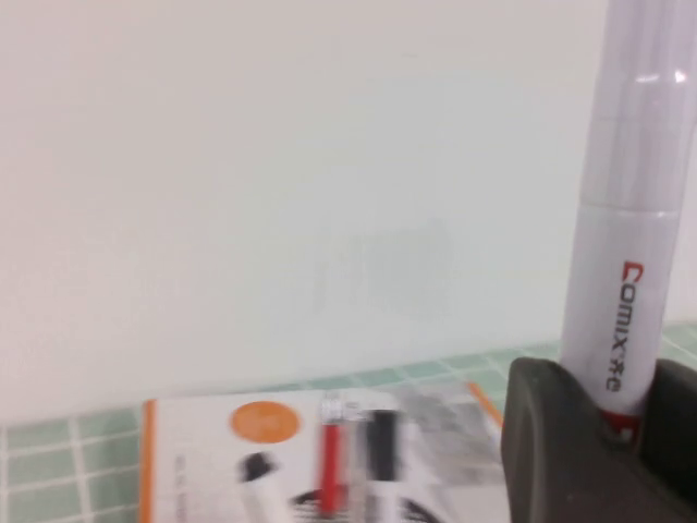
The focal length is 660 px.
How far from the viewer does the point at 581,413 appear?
0.090 meters

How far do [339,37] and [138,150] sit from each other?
164 millimetres

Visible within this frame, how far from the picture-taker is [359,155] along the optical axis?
0.521 metres

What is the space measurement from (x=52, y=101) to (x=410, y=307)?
0.336 m

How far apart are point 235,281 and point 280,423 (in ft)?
0.385

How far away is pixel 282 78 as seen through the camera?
47.3cm

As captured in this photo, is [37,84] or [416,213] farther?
[416,213]

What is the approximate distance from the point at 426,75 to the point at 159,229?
23.6 centimetres

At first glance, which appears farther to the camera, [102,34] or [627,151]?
[102,34]

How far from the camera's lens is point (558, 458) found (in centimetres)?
7.8

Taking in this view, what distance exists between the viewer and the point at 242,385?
1.852 feet

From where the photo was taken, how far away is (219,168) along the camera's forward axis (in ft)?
1.578

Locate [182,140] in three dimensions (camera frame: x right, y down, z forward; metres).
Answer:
(-0.111, -0.091, 0.462)

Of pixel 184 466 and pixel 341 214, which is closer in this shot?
pixel 184 466

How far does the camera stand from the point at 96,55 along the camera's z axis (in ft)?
1.378

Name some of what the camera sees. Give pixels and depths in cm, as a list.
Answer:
- pen (632, 208): 9.5 cm

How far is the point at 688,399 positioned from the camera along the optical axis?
0.099 meters

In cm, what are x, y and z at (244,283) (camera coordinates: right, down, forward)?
(-7.8, 1.1, 52.8)
